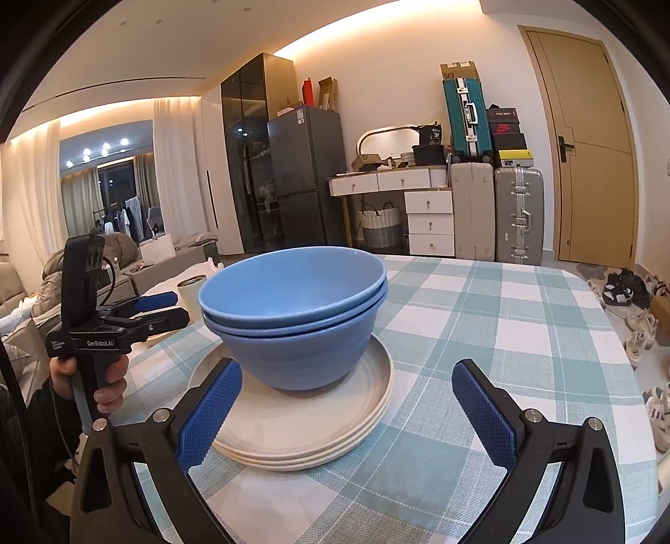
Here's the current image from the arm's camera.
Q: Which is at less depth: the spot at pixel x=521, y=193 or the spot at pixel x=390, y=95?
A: the spot at pixel x=521, y=193
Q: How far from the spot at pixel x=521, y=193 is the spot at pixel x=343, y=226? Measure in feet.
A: 5.5 ft
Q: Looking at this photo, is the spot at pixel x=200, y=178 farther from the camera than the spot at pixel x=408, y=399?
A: yes
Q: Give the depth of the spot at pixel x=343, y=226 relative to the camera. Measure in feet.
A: 8.3 ft
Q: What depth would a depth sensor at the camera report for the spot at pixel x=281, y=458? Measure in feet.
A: 0.5 ft
